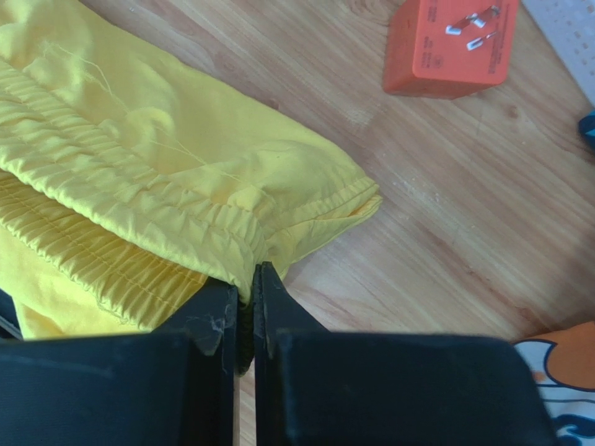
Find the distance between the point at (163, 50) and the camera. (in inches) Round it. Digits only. 11
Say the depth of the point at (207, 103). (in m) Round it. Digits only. 0.29
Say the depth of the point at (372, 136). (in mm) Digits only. 319
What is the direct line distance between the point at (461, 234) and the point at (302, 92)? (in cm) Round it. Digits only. 17
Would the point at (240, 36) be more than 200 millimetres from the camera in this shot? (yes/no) yes
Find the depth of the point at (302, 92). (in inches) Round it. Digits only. 12
